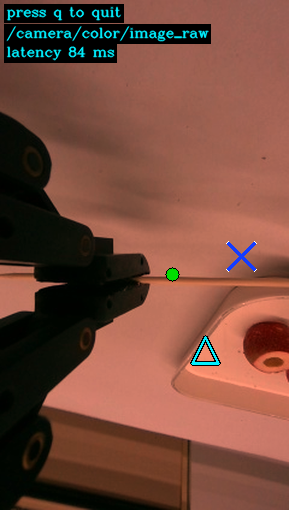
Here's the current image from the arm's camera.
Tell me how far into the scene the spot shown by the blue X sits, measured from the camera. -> 12.9 cm
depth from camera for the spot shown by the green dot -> 14.5 cm
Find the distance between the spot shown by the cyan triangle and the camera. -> 19.3 cm
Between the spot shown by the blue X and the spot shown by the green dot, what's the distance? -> 3.7 cm
